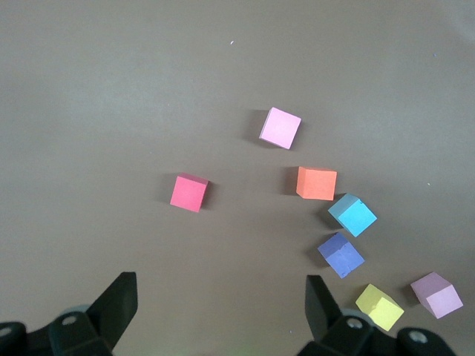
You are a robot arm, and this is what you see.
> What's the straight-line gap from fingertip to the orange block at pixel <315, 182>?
442 millimetres
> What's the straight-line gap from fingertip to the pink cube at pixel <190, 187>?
415 millimetres
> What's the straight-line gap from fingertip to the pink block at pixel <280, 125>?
433 millimetres
